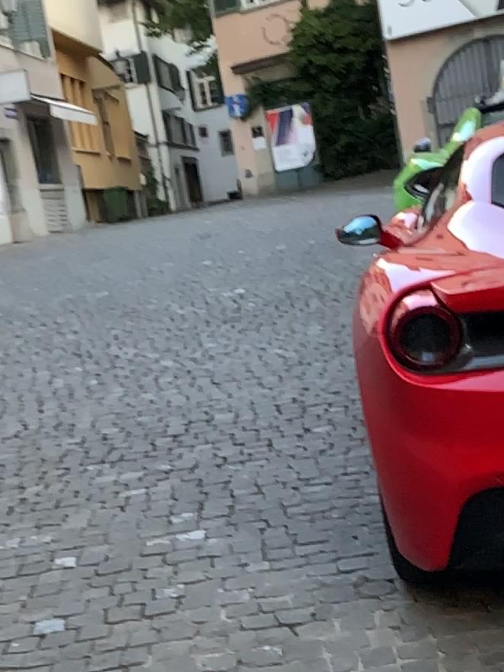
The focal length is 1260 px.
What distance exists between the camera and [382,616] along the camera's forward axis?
3364 millimetres

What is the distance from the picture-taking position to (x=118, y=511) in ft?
15.4

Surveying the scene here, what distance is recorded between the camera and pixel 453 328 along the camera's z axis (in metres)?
3.03

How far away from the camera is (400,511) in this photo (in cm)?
312

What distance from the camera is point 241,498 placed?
4.60 m

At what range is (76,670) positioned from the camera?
10.9 feet

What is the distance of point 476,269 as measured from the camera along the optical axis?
3134 mm
